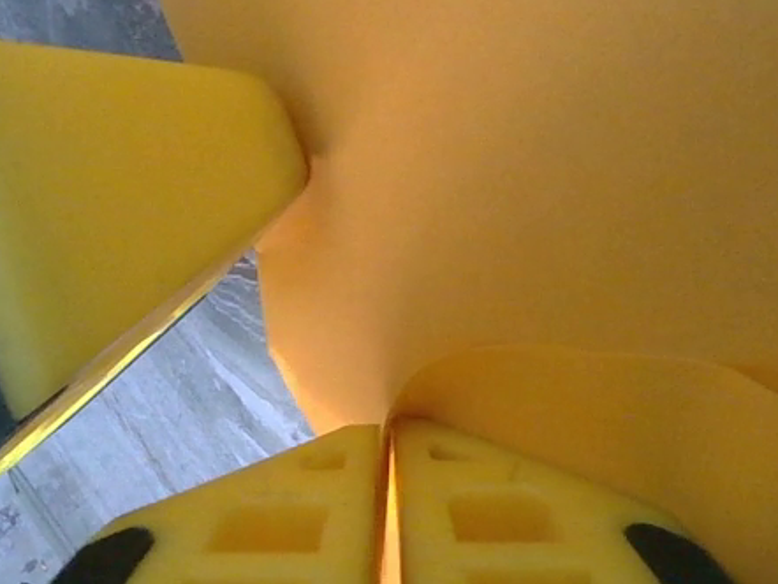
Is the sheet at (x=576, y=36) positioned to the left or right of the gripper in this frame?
Easy: right.
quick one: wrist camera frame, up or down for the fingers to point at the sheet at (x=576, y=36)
Head up to aim at the sheet at (x=576, y=36).
